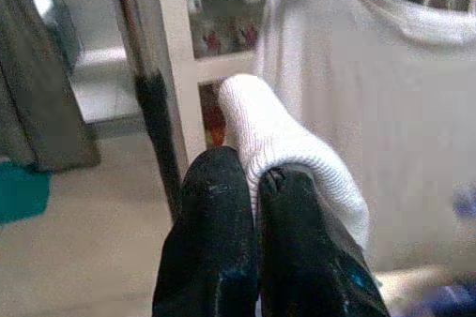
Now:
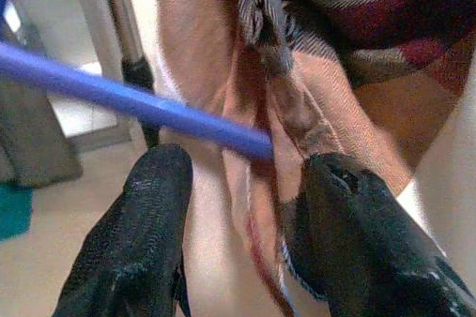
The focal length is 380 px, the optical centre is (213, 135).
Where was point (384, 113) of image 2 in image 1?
moved
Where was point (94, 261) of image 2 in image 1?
on the gripper
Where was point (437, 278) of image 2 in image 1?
on the gripper
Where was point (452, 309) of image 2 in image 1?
on the gripper
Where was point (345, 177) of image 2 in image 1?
on the gripper
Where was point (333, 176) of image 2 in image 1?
on the gripper
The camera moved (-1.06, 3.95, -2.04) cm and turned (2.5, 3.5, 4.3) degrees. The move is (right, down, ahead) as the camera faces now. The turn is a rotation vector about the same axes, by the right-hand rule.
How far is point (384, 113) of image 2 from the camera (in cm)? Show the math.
Same point in image 1: it moved, so can't triangulate
Depth ≈ 10.1 cm
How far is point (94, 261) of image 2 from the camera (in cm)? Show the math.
Same point in image 1: it moves with the camera, so can't triangulate
Depth ≈ 6.2 cm
